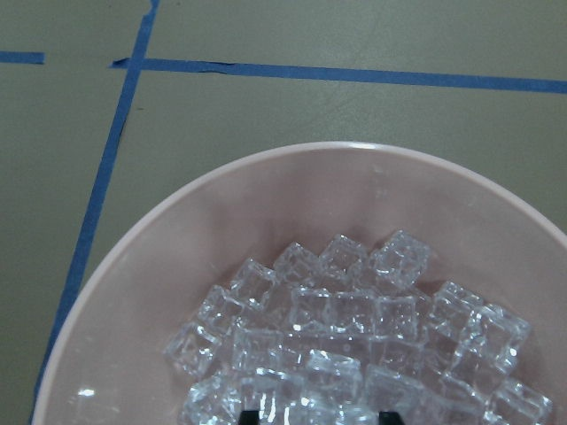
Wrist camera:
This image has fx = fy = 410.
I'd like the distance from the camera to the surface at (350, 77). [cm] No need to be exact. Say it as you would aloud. Twenty-nine centimetres
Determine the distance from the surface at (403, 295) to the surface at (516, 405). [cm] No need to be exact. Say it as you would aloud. Six centimetres
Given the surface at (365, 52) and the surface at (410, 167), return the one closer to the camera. The surface at (410, 167)
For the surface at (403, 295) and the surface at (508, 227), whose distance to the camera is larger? The surface at (403, 295)
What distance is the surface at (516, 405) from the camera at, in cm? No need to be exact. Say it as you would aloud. Seventeen centimetres
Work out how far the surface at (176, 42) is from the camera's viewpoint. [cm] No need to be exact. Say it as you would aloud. Thirty-one centimetres
